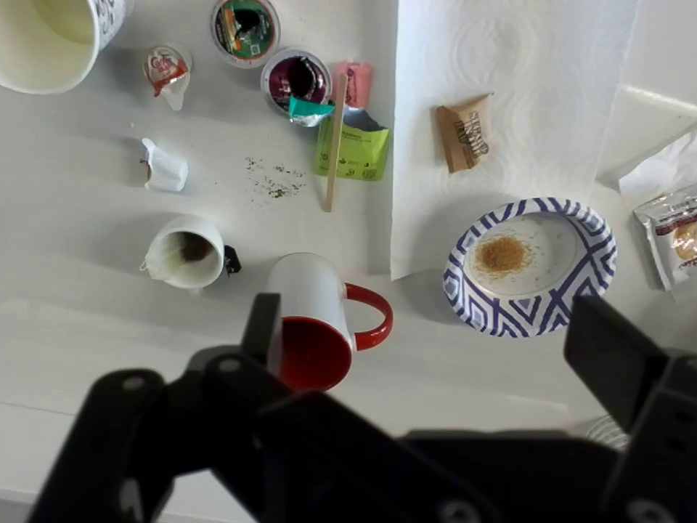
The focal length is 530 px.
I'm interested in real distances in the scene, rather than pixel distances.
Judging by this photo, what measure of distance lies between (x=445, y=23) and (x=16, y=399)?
61.6 centimetres

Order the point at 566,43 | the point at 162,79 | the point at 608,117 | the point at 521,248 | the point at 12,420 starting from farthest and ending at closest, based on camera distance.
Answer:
the point at 12,420, the point at 521,248, the point at 608,117, the point at 566,43, the point at 162,79

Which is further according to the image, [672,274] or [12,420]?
[12,420]

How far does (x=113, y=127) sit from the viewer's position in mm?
436

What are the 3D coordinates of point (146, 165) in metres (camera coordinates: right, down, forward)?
(-0.175, -0.083, 0.454)

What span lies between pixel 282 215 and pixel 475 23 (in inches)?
8.80

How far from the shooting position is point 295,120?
1.259 feet

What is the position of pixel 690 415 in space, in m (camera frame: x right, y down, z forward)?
(0.059, 0.027, 0.096)

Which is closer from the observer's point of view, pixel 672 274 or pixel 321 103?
pixel 321 103

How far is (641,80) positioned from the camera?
431 millimetres

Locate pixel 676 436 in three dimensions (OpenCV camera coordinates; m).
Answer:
(0.054, 0.029, 0.090)

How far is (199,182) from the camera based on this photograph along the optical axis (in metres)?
0.468

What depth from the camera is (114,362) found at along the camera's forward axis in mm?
586

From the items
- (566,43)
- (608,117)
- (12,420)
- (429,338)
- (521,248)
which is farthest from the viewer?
(12,420)

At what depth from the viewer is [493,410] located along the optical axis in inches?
25.50

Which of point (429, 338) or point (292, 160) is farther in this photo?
point (429, 338)

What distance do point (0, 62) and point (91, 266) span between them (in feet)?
0.787

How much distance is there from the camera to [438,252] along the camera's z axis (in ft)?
1.692

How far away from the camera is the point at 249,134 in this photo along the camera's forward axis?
17.51 inches

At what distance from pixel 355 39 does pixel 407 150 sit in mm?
98

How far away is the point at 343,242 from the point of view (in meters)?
0.508

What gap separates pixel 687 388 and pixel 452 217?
1.276 ft

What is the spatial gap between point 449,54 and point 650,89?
16.5cm
